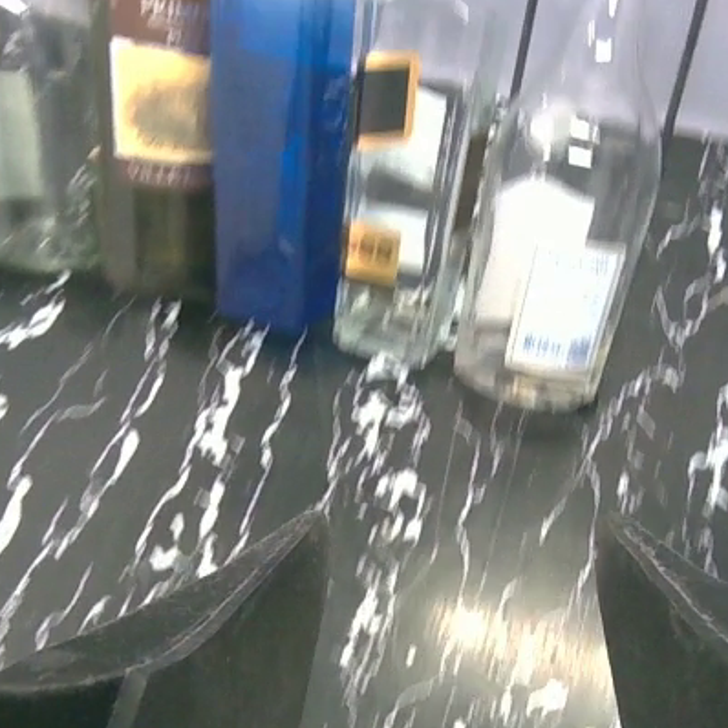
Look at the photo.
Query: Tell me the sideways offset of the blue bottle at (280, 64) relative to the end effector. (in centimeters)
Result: About 10 cm to the left.
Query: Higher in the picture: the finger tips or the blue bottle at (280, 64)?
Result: In the picture, the blue bottle at (280, 64) appears higher than the finger tips.
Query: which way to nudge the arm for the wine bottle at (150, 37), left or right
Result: It's left for the wine bottle at (150, 37).
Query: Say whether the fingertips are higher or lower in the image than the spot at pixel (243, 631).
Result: In the image, the fingertips appear higher than the spot at pixel (243, 631).
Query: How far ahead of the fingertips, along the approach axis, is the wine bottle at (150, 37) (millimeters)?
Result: That'd be 326 mm.
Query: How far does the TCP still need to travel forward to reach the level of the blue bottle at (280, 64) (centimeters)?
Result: 31 cm forward.
